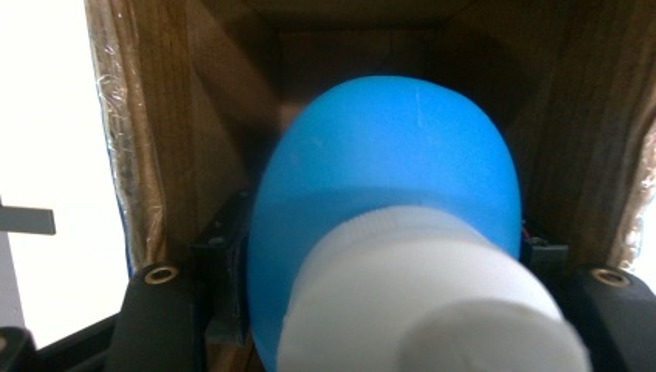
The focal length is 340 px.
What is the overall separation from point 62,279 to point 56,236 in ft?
0.128

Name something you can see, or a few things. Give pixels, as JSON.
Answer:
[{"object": "white cap", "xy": [426, 303]}, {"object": "box", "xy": [186, 132]}, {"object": "blue bottle", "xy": [387, 169]}]

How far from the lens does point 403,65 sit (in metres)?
0.209

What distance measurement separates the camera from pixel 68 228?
0.864 ft

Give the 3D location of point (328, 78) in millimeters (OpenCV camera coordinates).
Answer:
(0, -68, 212)

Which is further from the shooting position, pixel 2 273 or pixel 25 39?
pixel 2 273

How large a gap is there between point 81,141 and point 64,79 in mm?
43

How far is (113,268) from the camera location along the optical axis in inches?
10.63

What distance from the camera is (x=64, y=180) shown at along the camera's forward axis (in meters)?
0.253

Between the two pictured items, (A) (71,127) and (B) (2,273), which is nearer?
(A) (71,127)

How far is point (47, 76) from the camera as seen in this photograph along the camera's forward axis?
0.763 ft

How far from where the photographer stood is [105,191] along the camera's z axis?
0.250 metres

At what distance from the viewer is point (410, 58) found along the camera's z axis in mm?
207

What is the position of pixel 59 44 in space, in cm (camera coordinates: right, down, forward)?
(-18.2, -9.6, 22.6)

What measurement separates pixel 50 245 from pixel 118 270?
5.8cm

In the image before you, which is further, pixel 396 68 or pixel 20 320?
pixel 20 320

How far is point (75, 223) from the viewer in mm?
262
